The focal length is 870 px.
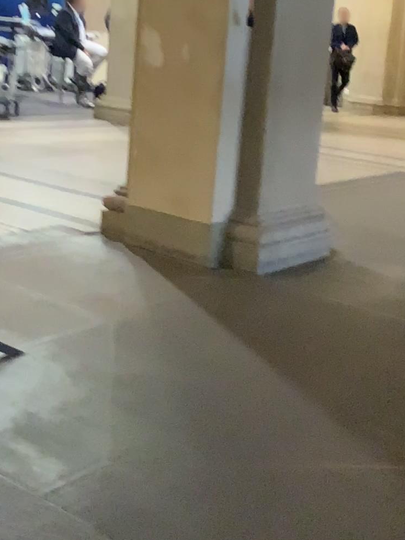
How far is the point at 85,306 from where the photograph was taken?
366 cm

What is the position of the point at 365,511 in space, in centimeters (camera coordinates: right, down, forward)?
(41, 60, 226)

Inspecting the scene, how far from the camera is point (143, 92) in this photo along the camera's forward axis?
4411 millimetres

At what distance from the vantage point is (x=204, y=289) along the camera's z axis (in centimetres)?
405

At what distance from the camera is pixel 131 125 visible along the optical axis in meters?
4.58

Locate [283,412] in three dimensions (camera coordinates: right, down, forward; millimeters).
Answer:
(253, 443, 2794)

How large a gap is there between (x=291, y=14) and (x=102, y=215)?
1.51m

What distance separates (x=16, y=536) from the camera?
6.71 ft

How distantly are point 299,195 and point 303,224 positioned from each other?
155 millimetres

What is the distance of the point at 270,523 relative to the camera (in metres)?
2.18

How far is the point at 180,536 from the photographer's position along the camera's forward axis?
6.88 feet

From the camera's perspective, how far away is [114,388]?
113 inches

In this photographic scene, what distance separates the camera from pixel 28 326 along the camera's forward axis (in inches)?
132

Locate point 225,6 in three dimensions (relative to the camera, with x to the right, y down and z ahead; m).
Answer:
(0.11, -1.25, 4.05)
